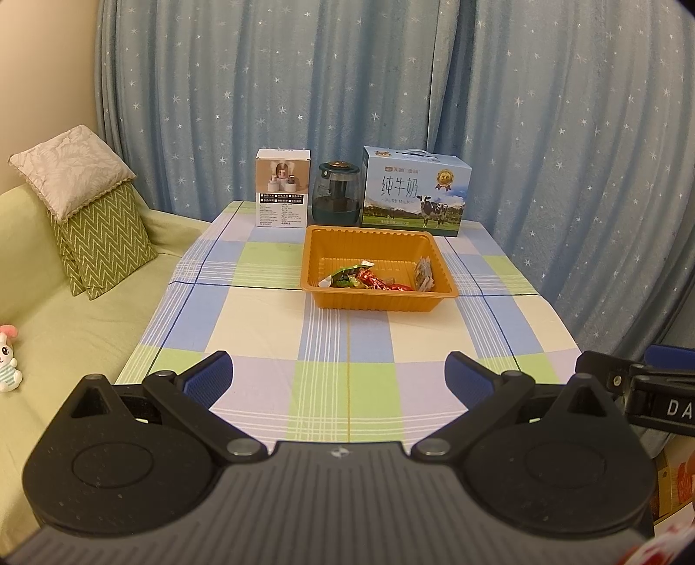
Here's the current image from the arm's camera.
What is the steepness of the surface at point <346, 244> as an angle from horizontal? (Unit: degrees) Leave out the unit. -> 81
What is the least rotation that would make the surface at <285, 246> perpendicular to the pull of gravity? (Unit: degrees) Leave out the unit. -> 0
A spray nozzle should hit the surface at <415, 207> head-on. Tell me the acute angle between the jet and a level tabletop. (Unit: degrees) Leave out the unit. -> 3
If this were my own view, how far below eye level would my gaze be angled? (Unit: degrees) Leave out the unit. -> 36
